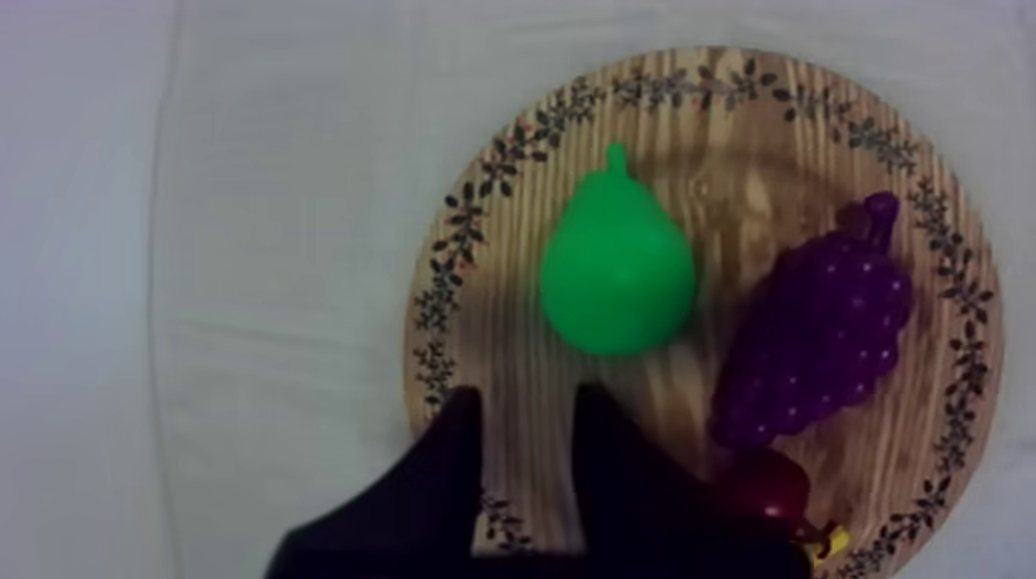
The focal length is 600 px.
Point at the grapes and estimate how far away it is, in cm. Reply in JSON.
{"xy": [816, 342], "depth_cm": 23.4}
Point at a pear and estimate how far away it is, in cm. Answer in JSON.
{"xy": [615, 274], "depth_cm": 24.4}
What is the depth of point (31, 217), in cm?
27.9
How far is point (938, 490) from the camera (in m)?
0.255
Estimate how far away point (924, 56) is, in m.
0.246
